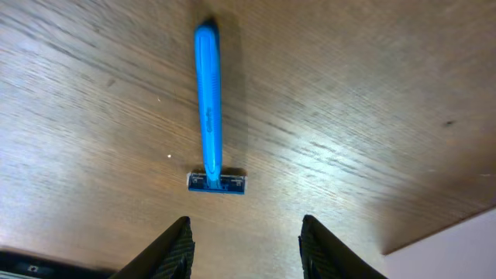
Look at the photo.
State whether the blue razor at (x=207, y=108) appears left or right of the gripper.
left
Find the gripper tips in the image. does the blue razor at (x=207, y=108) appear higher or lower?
higher
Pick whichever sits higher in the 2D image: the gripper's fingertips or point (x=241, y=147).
point (x=241, y=147)
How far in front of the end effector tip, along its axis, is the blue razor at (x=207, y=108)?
2.1in
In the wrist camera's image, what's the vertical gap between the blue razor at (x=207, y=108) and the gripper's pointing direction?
up by 1.1in
